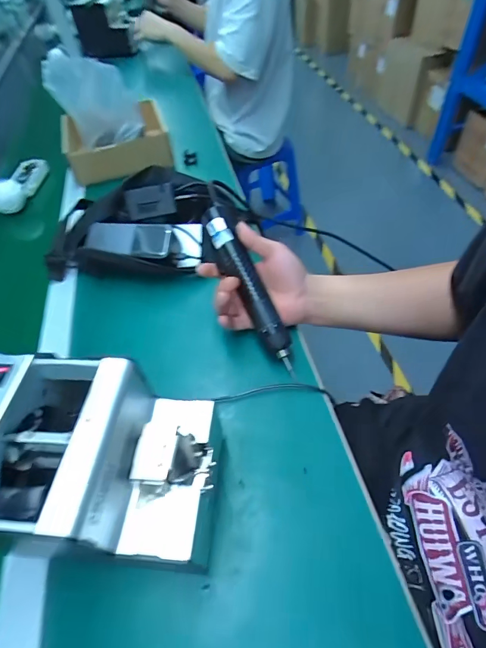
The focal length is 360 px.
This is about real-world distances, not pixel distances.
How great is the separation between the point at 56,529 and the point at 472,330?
0.34 metres

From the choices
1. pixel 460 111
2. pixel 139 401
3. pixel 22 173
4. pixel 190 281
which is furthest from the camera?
pixel 460 111

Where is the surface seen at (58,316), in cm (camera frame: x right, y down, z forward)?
(-28.8, -1.2, 56.3)

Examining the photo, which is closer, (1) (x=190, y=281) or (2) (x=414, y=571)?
(2) (x=414, y=571)

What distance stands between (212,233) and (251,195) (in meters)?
1.45

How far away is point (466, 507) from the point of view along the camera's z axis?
1.058 feet

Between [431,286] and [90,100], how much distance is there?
0.77 m

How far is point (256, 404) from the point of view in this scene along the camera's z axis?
0.41 metres

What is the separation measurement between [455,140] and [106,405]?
226.6 cm

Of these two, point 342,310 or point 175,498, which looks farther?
point 342,310

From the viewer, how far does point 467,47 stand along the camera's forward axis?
4.551 ft

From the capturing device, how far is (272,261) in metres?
0.44

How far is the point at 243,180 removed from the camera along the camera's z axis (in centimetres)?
167.0

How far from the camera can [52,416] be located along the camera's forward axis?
328 mm

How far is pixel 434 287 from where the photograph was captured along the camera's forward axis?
0.43 metres

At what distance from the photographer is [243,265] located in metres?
0.44

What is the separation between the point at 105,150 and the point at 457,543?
31.40 inches

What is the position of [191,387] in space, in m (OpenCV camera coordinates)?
(-0.086, 0.106, 0.607)

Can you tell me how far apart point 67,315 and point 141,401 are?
314mm

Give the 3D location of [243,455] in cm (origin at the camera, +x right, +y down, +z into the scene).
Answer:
(0.0, 13.8, 37.7)

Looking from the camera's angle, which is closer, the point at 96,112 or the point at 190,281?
the point at 190,281

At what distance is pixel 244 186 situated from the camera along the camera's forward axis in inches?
67.67

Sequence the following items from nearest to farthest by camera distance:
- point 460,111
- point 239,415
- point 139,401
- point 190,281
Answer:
point 139,401
point 239,415
point 190,281
point 460,111
